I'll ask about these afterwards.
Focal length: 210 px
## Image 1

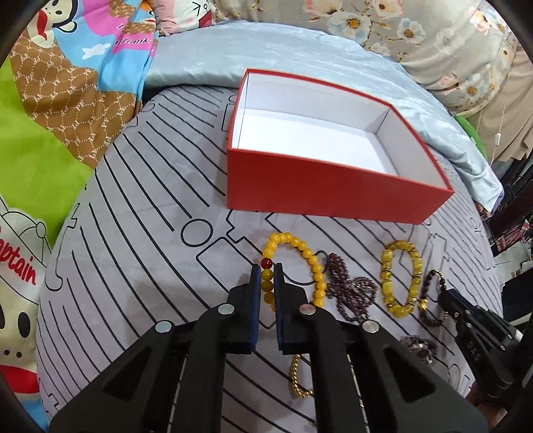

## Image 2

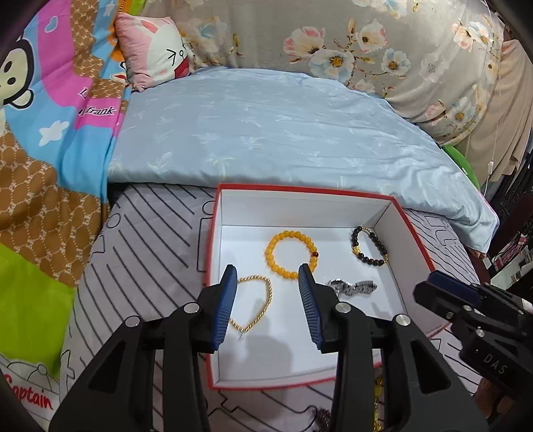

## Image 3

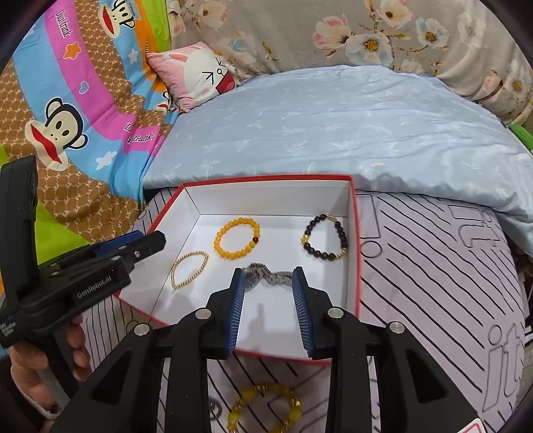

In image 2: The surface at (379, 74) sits 742mm from the camera.
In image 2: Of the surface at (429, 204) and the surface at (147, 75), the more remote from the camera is the surface at (147, 75).
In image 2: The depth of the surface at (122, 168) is 243mm.
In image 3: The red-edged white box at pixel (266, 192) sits 256mm from the camera.
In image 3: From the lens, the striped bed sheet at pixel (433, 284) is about 162mm away.
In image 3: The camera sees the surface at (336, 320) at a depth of 71mm.
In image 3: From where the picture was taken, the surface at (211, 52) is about 714mm away.
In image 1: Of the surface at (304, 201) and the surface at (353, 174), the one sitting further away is the surface at (304, 201).
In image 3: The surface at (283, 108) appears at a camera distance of 477mm.
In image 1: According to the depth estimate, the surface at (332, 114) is 276mm from the camera.
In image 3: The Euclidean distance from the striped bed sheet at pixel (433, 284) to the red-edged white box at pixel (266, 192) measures 227mm.
